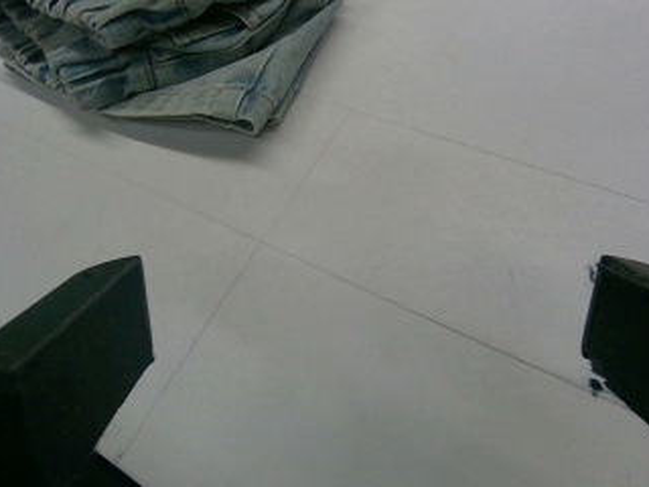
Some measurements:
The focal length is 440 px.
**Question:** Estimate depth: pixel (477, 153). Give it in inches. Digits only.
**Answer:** 8.7

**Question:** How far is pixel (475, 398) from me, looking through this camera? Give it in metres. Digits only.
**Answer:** 0.166

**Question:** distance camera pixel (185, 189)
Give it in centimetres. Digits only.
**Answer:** 23.2

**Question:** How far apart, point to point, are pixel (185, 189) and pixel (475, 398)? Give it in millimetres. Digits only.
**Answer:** 170

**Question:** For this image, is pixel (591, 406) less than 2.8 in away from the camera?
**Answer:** no

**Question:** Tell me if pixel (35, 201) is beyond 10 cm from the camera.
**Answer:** yes

